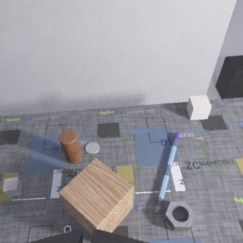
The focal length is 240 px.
lateral/vertical alignment correction for the cylinder at (70, 146)
Tell me briefly.
Answer:
It needs 3 centimeters left and 5 centimeters up.
Give the distance from the end effector fingertips to the coin. Tell me briefly.
Answer:
The coin is 23 centimeters away.
distance camera the block at (98, 197)
Tell me briefly.
Answer:
It's 27 centimeters away.
Checking alignment with the nut at (183, 209): does the arm go left or right? Tell me briefly.
Answer:
It's right for the nut at (183, 209).
Is the target, the pencil, left or right of where the fingers are? Tell me briefly.
Answer:
Right, judging by the image.
What's the along-axis gap between the gripper tips and the nut at (183, 209)? Tell me briefly.
Answer:
About 14 centimeters.
If I'm looking through this camera, how far away is the pencil? Tell me briefly.
Answer:
Roughly 35 centimeters from the viewpoint.
